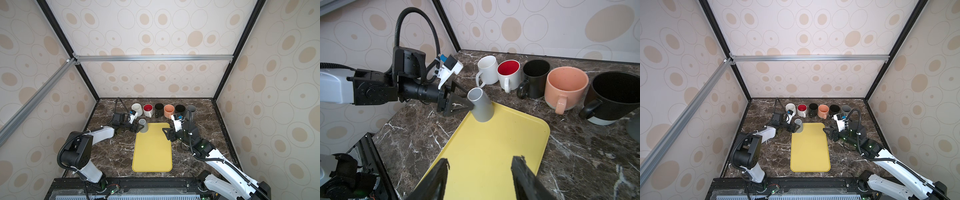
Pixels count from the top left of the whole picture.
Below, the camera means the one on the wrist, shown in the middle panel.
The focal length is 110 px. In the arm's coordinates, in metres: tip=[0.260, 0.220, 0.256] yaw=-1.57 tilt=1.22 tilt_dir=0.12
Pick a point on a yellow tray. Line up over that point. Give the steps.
Yellow tray: pixel (484, 147)
Where the gripper would land: (510, 190)
Error right in the image ≈ -0.059 m
Error up in the image ≈ 0.102 m
Image right, in the arm's axes = (cos(yaw), sin(yaw)) = (cos(-1.57), sin(-1.57)) = (0.001, -1.000)
Image up, in the arm's axes = (-sin(yaw), cos(yaw)) = (1.000, 0.001)
Move = error right · image right + error up · image up = -0.059 · (0.001, -1.000) + 0.102 · (1.000, 0.001) = (0.102, 0.059) m
Target = tip + move = (0.260, 0.220) + (0.102, 0.059) = (0.362, 0.279) m
Length of the move = √(0.102² + 0.059²) = 0.118 m
Lined up before moving (within 0.02 m)? 0.118 ≥ 0.02, so no
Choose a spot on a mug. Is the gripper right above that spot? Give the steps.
Mug: pixel (481, 107)
Where the gripper would land: (510, 190)
Error right in the image ≈ -0.044 m
Error up in the image ≈ 0.192 m
Image right, in the arm's axes = (cos(yaw), sin(yaw)) = (cos(-1.57), sin(-1.57)) = (0.001, -1.000)
Image up, in the arm's axes = (-sin(yaw), cos(yaw)) = (1.000, 0.001)
Move = error right · image right + error up · image up = -0.044 · (0.001, -1.000) + 0.192 · (1.000, 0.001) = (0.192, 0.044) m
Target = tip + move = (0.260, 0.220) + (0.192, 0.044) = (0.452, 0.264) m
Length of the move = √(0.192² + 0.044²) = 0.197 m
Lined up (within 0.02 m)? 0.197 ≥ 0.02, so no
